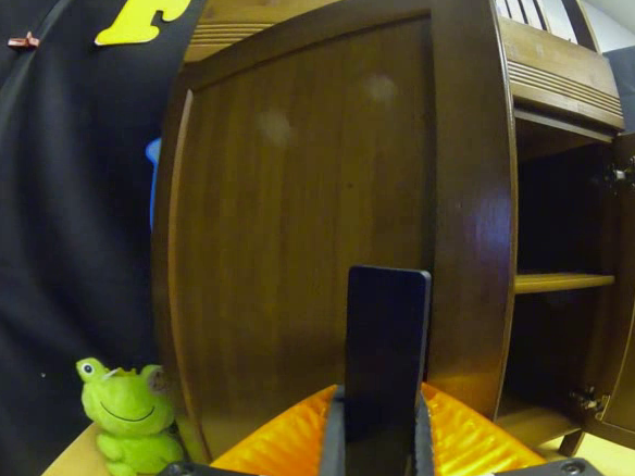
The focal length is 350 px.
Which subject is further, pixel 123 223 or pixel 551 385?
pixel 123 223

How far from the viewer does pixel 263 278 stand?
0.213 metres

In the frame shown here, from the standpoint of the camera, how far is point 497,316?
124 millimetres

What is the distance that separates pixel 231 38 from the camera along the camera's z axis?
0.955 ft

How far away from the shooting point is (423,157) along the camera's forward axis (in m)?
0.148

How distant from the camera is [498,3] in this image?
2.013 ft

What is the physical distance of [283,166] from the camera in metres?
0.204

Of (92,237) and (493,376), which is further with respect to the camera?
(92,237)

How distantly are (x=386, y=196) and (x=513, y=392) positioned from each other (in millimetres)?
665

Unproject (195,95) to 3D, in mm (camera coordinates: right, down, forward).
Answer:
(-116, -144, 278)

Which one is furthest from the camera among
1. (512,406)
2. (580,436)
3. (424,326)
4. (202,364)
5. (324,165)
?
(512,406)

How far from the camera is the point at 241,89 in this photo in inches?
9.24

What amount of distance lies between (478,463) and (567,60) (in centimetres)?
51.8

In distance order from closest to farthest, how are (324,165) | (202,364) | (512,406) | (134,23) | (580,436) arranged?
1. (324,165)
2. (202,364)
3. (580,436)
4. (512,406)
5. (134,23)

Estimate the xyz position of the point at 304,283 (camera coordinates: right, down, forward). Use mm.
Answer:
(-7, 28, 190)

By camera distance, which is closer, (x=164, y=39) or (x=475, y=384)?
(x=475, y=384)

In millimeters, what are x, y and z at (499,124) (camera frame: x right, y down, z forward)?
(75, -55, 124)

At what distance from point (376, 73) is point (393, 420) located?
183mm

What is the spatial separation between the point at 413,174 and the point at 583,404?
554mm

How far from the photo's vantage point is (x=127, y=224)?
0.696 metres

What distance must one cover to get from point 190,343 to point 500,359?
244 millimetres

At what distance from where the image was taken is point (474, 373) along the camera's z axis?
0.128m

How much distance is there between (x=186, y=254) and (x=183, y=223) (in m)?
0.030
